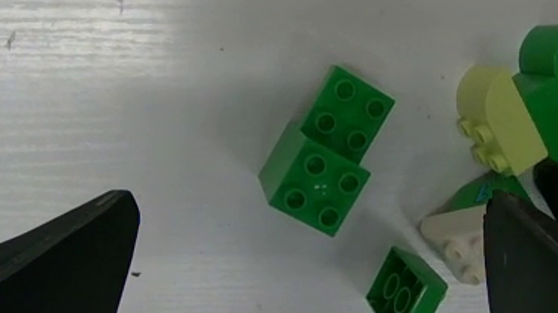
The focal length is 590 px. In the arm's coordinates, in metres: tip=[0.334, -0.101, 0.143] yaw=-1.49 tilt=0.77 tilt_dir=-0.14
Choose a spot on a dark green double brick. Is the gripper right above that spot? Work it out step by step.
Dark green double brick: pixel (328, 170)
Going straight down, the gripper lands at: (244, 140)
Offset right in the picture ≈ 0.030 m
Offset up in the picture ≈ -0.006 m
Picture right, in the arm's axes = (cos(yaw), sin(yaw)) = (cos(-1.49), sin(-1.49)) = (0.081, -0.997)
Picture up, in the arm's axes = (-sin(yaw), cos(yaw)) = (0.997, 0.081)
Move = offset right × picture right + offset up × picture up = 0.030 × (0.081, -0.997) + (-0.006) × (0.997, 0.081) = (-0.004, -0.030) m
Goal = tip + move = (0.334, -0.101) + (-0.004, -0.030) = (0.330, -0.131) m
Length of the move = √((-0.004)² + (-0.030)²) = 0.030 m
Lined up (within 0.02 m)? 0.030 ≥ 0.02, so no
